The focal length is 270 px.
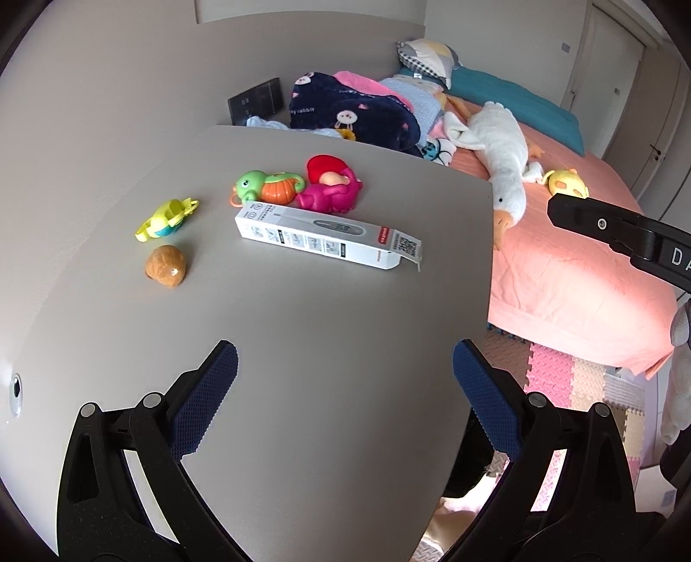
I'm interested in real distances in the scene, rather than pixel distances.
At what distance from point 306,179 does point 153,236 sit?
0.187 metres

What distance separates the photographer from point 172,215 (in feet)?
0.754

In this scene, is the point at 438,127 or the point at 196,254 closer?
the point at 196,254

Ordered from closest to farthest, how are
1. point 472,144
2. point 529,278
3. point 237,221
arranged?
point 237,221 < point 529,278 < point 472,144

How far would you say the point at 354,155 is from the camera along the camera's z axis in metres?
0.332

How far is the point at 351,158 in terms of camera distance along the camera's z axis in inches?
12.89

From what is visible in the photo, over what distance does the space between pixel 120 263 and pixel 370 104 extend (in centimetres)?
53.3

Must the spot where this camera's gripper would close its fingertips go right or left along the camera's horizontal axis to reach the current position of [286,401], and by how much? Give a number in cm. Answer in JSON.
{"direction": "left", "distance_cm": 4.1}

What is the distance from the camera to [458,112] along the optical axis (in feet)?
3.832

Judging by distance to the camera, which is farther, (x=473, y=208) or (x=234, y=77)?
(x=234, y=77)

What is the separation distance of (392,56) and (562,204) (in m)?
1.642

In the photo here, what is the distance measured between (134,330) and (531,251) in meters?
0.905

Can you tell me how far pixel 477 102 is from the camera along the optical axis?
1.295 metres

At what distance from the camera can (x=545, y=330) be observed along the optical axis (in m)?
0.832

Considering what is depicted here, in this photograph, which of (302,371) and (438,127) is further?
(438,127)

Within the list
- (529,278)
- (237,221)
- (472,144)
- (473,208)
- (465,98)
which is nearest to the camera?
(237,221)

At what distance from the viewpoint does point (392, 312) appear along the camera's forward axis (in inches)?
8.11

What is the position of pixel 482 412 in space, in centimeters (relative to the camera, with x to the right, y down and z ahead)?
(4.7, 4.8, 7.6)

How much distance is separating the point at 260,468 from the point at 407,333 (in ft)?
0.477

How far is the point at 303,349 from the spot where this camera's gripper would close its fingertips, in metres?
0.066

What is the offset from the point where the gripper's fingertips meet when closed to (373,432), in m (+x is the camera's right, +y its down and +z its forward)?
(0.018, 0.069, 0.023)

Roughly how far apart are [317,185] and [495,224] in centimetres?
58.6

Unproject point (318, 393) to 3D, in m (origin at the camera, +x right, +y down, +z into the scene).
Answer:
(-0.019, 0.080, 0.168)

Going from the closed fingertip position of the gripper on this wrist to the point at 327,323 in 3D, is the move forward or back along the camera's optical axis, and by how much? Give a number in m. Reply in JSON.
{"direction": "forward", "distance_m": 0.068}

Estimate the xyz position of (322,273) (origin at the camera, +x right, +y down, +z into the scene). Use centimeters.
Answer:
(-2.0, -0.2, 22.4)

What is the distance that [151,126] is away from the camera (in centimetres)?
28.7

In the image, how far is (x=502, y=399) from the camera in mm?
66
